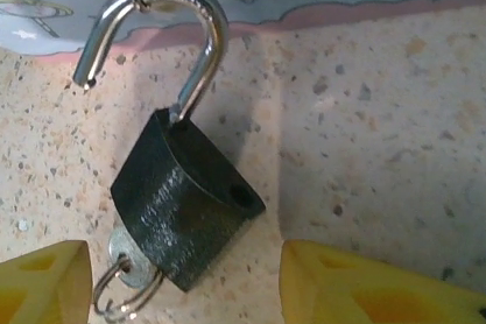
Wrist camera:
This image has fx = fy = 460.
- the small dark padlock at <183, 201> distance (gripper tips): 0.5 inches
